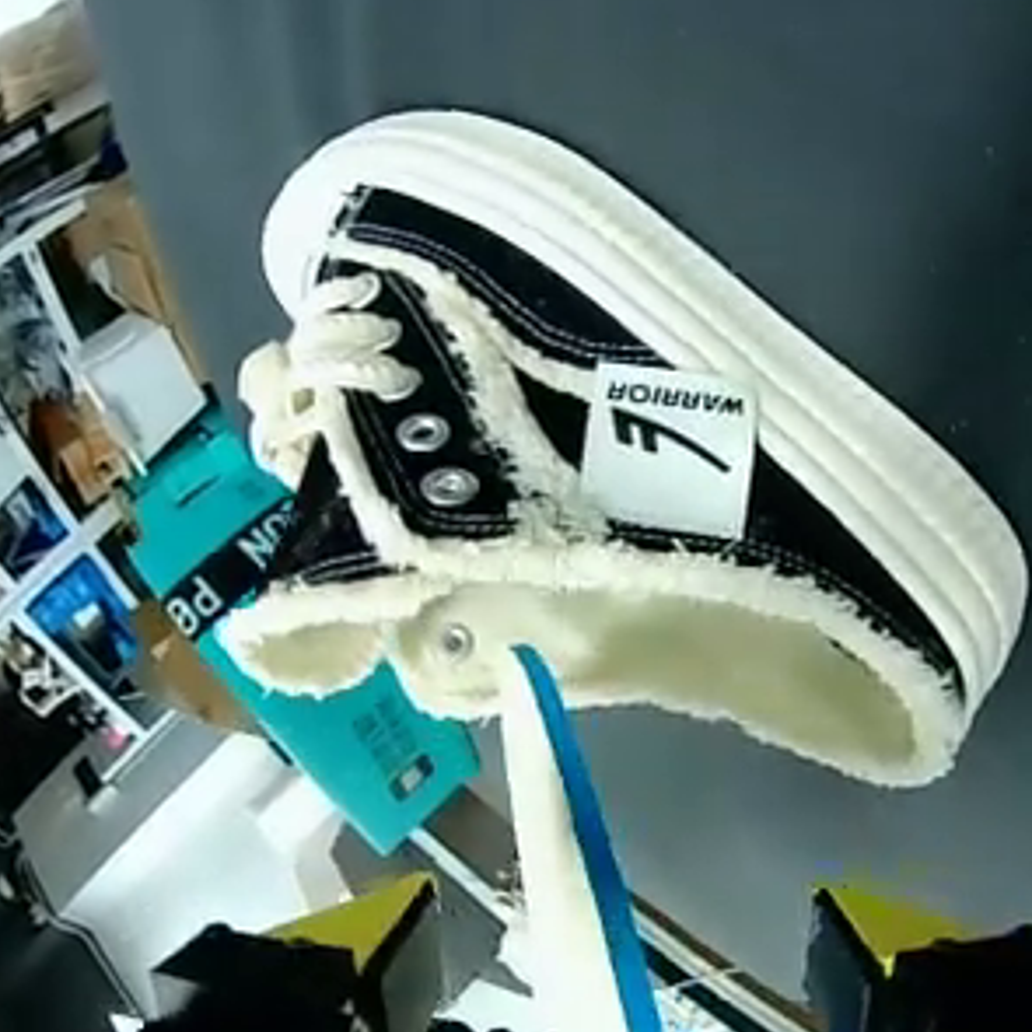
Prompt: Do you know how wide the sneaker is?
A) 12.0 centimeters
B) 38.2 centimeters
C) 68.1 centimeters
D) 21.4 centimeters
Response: A) 12.0 centimeters

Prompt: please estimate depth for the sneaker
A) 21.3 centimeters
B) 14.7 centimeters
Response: B) 14.7 centimeters

